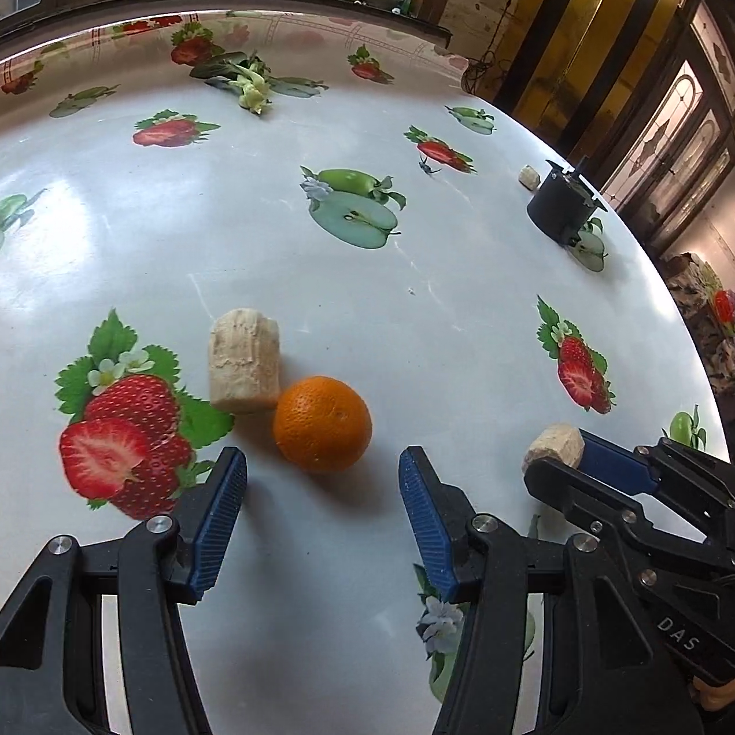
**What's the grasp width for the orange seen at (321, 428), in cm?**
3.4cm

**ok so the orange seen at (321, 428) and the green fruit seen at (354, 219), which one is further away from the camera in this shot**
the green fruit

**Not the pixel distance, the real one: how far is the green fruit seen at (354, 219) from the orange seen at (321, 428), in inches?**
5.9in

